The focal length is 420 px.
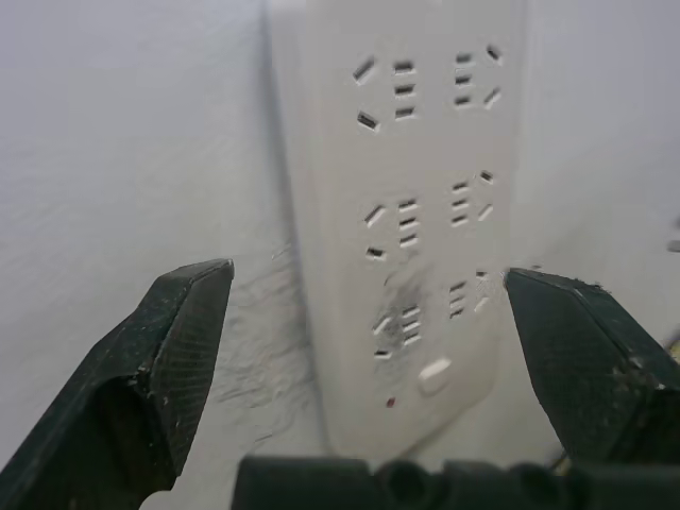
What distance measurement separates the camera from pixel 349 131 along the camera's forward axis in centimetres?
12.1

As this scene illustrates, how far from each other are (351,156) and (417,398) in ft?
0.371

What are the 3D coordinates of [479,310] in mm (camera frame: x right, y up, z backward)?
(61, -24, -183)

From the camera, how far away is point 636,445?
0.063 m

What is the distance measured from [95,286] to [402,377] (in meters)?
0.118

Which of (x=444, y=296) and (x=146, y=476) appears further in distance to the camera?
(x=444, y=296)

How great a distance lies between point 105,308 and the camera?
0.119 meters

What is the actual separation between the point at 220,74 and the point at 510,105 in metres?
0.100

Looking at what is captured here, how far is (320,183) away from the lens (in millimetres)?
125

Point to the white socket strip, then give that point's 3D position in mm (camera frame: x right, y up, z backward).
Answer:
(410, 201), at (23, 18, -140)

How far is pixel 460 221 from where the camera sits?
0.156 m

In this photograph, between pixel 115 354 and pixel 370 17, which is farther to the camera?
pixel 370 17

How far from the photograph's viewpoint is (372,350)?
0.525ft

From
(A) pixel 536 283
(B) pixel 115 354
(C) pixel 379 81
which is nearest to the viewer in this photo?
(B) pixel 115 354

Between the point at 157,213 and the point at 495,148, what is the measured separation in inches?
4.60

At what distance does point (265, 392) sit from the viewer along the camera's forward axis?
157 mm

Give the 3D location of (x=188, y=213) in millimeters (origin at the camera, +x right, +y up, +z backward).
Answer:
(-45, 13, -124)

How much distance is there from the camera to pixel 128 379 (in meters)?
0.060
